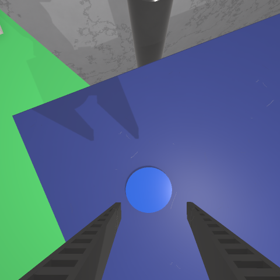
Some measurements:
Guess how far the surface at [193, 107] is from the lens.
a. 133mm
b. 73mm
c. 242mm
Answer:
c.
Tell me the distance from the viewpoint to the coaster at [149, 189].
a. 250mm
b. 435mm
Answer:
a.
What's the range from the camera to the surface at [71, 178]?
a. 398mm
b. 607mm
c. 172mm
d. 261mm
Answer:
d.
